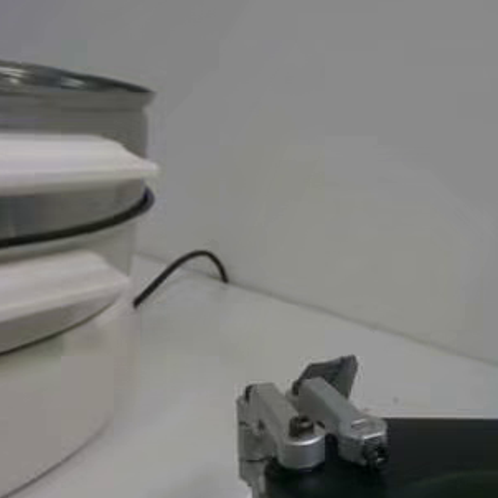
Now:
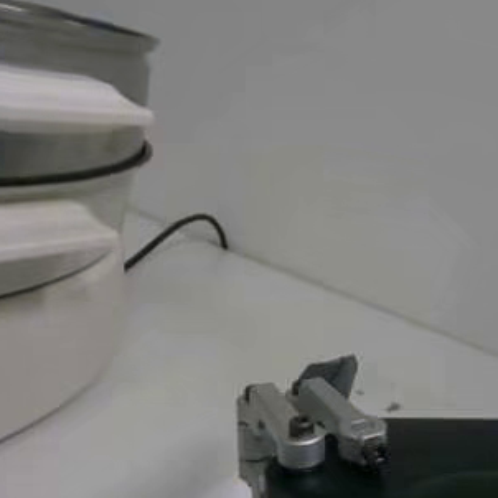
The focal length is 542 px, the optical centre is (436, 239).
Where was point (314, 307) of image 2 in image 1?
[317, 332]
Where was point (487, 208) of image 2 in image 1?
[477, 224]
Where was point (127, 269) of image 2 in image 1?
[136, 309]
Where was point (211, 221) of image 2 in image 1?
[210, 257]
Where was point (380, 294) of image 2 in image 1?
[380, 314]
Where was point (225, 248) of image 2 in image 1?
[225, 281]
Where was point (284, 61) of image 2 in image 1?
[272, 98]
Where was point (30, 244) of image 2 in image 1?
[52, 296]
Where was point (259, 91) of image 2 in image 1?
[250, 127]
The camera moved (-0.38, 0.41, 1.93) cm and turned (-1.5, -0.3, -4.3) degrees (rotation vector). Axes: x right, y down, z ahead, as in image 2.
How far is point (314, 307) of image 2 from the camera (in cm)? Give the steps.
Same point in image 1: (317, 332)
Lens distortion: small
Without the rotation = (317, 332) rotated by (1.5, 0.3, 4.3) degrees = (314, 308)
Shift in y = 308 − 307 = 1 px, too small to triangulate
Estimated depth ≈ 53.8 cm
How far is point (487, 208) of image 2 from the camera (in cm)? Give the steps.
Same point in image 1: (477, 224)
Lens distortion: small
Without the rotation = (477, 224) rotated by (1.5, 0.3, 4.3) degrees = (481, 213)
Shift in x = 481 − 487 = -6 px, too small to triangulate
Estimated depth ≈ 51.9 cm
